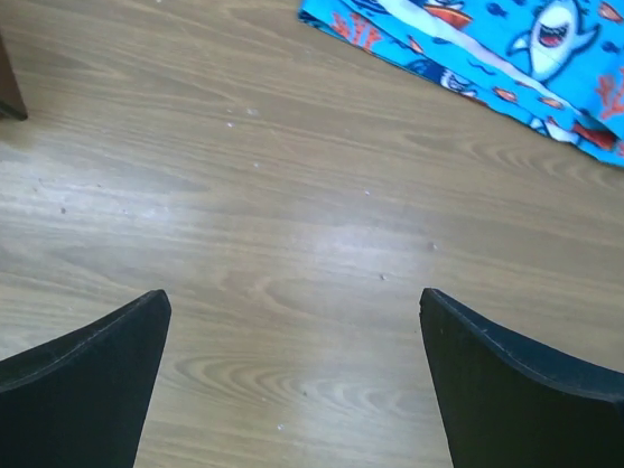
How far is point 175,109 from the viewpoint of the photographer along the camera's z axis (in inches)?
13.46

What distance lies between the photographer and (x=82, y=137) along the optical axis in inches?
13.09

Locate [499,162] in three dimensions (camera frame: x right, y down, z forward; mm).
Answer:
(156, -59, 366)

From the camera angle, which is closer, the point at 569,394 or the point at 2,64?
the point at 569,394

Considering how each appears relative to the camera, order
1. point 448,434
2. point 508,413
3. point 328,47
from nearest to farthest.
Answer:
point 508,413 < point 448,434 < point 328,47

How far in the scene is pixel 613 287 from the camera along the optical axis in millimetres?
369

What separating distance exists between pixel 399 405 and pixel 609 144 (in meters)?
0.281

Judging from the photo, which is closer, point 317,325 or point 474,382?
point 474,382

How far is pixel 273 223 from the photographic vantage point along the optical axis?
343 millimetres

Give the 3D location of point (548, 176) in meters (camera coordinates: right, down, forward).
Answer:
(0.199, -0.049, 0.371)

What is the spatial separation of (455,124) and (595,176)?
132mm

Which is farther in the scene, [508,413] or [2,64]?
[2,64]

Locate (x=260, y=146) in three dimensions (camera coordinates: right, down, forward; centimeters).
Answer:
(-4.1, -6.9, 34.7)

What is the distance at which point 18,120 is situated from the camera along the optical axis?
32.4 cm

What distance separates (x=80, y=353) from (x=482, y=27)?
386mm

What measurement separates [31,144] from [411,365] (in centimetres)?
33.7

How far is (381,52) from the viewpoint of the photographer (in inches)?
14.18

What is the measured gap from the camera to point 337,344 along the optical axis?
1.117 ft

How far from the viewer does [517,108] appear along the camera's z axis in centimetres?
36.8

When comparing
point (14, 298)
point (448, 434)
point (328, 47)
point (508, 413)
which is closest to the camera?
point (508, 413)

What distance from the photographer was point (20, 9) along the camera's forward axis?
0.336 m

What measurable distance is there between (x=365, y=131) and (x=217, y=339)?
0.201 meters

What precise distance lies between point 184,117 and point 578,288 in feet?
1.151
